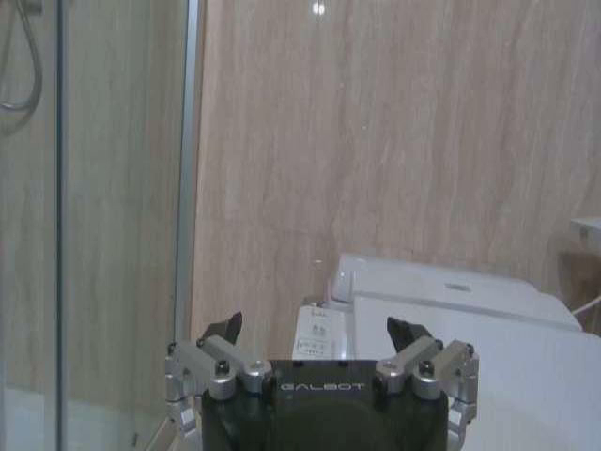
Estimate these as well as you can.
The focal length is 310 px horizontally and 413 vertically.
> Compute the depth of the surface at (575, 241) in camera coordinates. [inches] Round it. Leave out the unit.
30
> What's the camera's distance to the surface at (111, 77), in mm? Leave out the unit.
484
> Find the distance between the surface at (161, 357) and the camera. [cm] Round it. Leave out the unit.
74
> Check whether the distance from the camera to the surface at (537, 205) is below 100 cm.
yes
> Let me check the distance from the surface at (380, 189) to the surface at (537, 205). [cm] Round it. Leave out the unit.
39
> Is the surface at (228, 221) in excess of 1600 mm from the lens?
no
